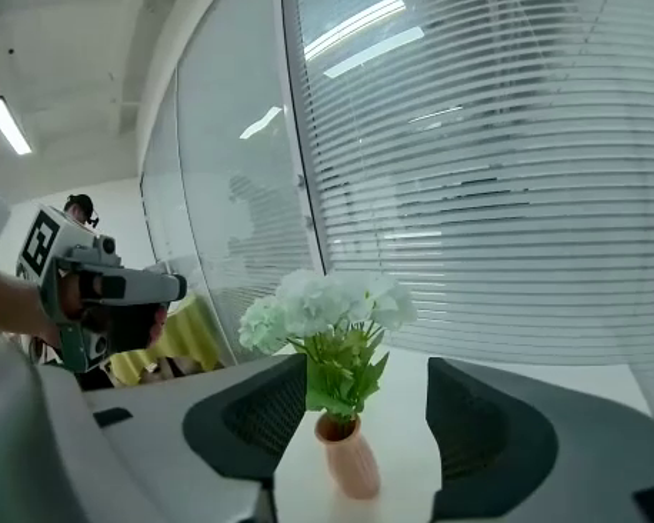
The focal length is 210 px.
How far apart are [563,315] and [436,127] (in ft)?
1.371

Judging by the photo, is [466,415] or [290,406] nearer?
[466,415]

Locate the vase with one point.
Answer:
(349, 456)

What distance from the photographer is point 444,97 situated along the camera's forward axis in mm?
289

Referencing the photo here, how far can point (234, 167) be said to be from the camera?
0.776m

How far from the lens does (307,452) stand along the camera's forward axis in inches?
12.05

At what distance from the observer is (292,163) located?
567 mm

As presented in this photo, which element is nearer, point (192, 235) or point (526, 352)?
point (526, 352)

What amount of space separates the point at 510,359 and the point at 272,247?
73.4cm

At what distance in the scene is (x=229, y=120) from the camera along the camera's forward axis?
739mm

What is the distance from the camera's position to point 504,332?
32.0cm

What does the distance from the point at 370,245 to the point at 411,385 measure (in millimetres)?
310

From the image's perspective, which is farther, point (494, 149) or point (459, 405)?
point (494, 149)

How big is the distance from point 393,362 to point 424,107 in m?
0.529

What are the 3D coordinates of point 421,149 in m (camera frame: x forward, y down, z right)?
(0.348, -0.212, 0.171)

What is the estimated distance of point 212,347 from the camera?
159.6 centimetres

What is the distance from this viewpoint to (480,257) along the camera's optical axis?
12.87 inches

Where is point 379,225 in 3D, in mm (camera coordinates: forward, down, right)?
(455, -80, 112)
